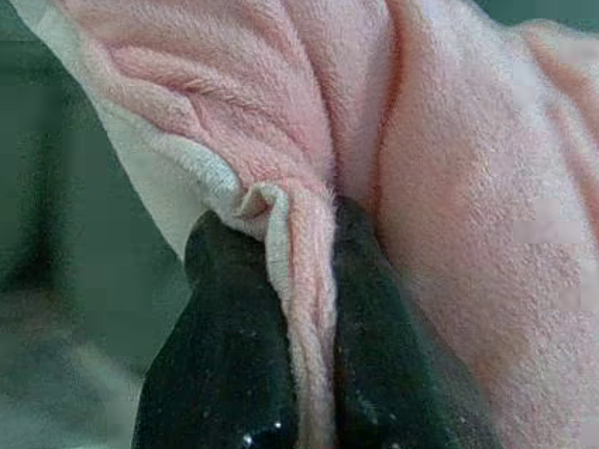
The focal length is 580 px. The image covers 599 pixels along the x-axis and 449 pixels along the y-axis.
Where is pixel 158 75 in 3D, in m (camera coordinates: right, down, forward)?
(-0.022, -0.023, 0.087)

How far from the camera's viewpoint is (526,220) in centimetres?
9.1

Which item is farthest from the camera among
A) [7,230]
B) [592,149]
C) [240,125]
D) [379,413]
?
[7,230]

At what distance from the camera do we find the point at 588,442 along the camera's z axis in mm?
81

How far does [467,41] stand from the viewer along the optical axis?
0.11 meters

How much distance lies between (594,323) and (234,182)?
2.20 inches

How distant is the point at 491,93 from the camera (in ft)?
0.34

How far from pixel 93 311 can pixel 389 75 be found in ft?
2.97

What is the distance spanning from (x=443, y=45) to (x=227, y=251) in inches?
2.30

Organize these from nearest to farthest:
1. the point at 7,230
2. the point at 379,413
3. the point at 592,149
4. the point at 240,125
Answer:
the point at 379,413 < the point at 240,125 < the point at 592,149 < the point at 7,230

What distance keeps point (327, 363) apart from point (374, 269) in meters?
0.01

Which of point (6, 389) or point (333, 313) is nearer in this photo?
point (333, 313)

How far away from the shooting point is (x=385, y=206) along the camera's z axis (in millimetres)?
96

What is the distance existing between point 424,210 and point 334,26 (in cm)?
3.5

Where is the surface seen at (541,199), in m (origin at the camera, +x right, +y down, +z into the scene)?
(0.039, -0.004, 0.095)

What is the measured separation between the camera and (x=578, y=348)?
8.4 cm

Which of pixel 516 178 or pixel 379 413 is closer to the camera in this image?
pixel 379 413

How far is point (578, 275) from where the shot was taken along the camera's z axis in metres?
0.09

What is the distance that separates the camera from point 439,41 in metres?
0.10

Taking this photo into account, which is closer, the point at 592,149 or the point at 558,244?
the point at 558,244

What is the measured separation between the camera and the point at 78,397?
93.0 centimetres

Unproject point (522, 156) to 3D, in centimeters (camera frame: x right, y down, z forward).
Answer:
(3.7, -1.1, 9.8)

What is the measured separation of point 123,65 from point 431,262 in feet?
0.19
